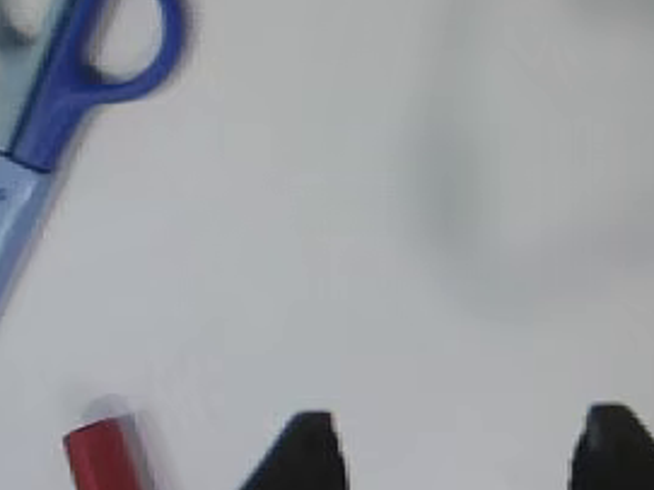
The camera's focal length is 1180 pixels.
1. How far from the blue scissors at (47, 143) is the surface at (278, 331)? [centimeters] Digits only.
7.1
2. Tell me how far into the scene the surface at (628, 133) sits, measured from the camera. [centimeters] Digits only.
25.4
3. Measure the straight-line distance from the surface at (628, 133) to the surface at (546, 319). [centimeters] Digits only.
4.5
